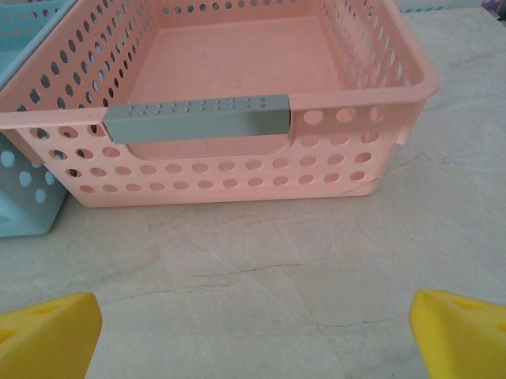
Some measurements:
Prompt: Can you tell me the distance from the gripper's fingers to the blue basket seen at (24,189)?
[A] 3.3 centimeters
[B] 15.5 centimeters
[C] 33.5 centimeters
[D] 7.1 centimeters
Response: B

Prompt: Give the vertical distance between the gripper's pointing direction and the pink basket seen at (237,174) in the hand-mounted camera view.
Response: up: 0.4 centimeters

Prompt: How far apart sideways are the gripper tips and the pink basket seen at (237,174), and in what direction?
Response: left: 0.8 centimeters

